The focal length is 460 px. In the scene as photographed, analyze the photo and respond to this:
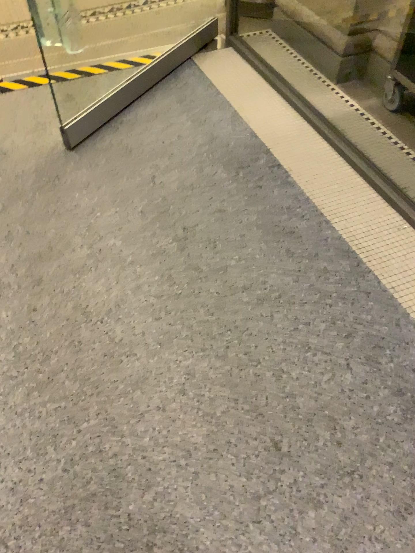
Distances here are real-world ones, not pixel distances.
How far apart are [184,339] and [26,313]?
0.52 m

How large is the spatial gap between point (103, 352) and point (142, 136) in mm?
1138

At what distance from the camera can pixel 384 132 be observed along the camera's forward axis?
219cm

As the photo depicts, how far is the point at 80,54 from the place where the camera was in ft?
8.73

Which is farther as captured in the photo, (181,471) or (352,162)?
(352,162)

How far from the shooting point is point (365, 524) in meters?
1.09

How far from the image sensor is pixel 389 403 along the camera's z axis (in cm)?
128

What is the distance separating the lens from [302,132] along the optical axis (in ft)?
7.05

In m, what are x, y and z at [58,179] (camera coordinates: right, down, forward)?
(-0.62, -0.38, 1.92)

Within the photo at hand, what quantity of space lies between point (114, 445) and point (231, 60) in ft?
7.23

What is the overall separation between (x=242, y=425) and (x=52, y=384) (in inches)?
21.9

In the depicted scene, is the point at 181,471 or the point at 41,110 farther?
the point at 41,110

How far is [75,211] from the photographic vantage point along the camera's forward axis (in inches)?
70.3

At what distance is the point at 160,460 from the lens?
3.89 ft

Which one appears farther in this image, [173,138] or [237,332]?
[173,138]

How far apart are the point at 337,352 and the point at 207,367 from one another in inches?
15.6

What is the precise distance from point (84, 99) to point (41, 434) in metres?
1.71

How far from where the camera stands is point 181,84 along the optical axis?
242cm

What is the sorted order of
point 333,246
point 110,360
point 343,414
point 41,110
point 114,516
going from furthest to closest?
point 41,110, point 333,246, point 110,360, point 343,414, point 114,516

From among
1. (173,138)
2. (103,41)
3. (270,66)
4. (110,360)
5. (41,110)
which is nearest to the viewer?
(110,360)

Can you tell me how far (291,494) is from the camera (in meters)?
1.14

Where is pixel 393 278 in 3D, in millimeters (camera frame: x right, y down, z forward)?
(642, 27, 1572)

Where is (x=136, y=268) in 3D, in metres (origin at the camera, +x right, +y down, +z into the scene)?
(-0.25, -0.01, 1.60)
